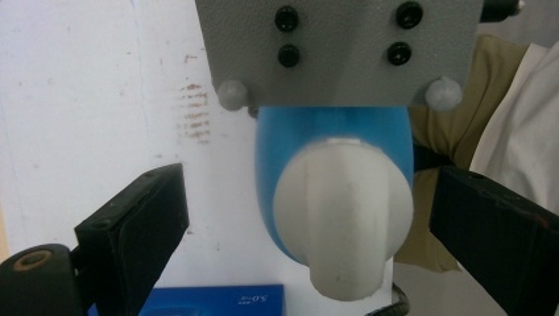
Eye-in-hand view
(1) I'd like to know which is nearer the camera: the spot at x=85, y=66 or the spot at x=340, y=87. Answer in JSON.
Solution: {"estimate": "spot at x=340, y=87"}
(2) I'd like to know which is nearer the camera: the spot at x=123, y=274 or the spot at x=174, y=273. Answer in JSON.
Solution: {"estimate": "spot at x=123, y=274"}
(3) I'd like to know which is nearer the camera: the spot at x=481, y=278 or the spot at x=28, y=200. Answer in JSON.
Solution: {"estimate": "spot at x=481, y=278"}
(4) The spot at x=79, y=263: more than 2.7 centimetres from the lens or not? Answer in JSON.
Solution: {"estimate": true}
